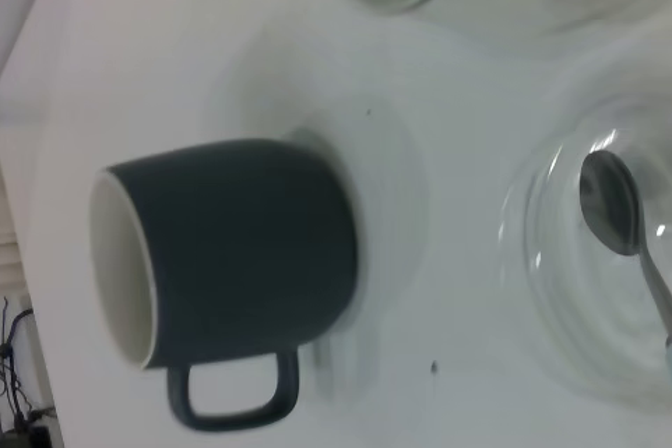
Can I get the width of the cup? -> ~10.9cm
